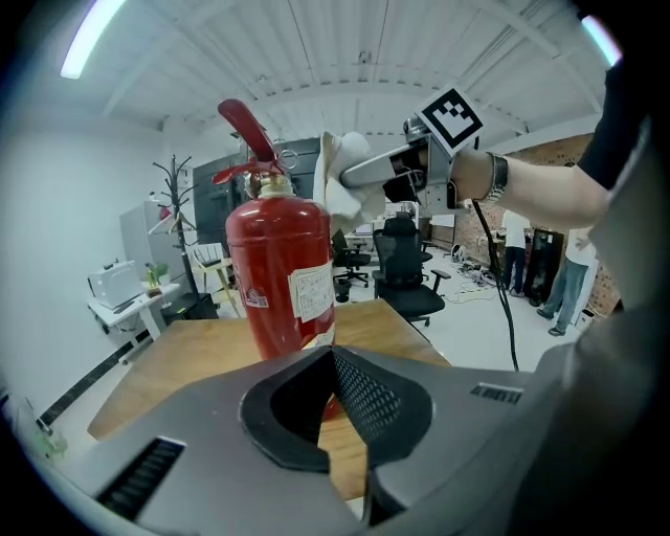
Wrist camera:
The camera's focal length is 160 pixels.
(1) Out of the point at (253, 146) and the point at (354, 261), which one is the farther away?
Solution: The point at (354, 261).
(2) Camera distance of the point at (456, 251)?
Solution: 3.26 metres.
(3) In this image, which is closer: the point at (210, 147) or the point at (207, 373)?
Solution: The point at (207, 373).
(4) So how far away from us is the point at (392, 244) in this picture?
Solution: 1.49 metres.
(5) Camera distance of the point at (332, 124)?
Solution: 2.33 metres.
